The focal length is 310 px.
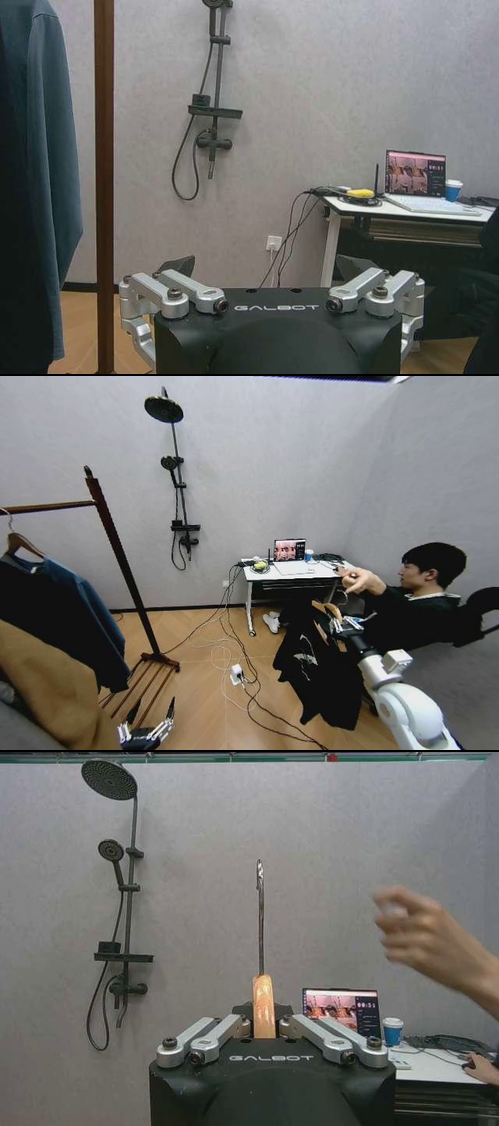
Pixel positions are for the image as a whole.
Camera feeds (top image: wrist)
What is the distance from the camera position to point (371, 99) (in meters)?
1.67

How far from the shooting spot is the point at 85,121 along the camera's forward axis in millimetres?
1619

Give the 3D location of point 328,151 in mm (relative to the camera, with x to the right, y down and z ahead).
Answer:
(427, -224, 1710)

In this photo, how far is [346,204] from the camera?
132.6cm

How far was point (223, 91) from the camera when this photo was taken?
5.342 ft

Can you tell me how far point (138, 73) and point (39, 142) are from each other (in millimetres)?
1297

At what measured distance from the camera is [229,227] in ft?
5.78

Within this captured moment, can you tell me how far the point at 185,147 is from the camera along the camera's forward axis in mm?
1665

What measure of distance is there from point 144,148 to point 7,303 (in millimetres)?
1333

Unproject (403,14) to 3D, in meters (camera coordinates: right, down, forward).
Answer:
(0.800, -0.929, 1.595)

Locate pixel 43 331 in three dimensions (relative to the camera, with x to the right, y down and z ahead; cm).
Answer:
(-30.4, 20.6, 44.4)

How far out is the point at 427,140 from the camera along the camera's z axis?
1.72 meters

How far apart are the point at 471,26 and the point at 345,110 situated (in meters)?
0.80

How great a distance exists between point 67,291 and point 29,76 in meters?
1.71

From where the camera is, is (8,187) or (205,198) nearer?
(8,187)

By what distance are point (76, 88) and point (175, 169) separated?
25.52 inches

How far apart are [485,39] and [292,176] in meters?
1.27

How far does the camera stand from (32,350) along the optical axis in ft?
1.42

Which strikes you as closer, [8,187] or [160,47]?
[8,187]

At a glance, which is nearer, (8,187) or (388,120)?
(8,187)

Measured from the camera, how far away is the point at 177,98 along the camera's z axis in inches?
63.79
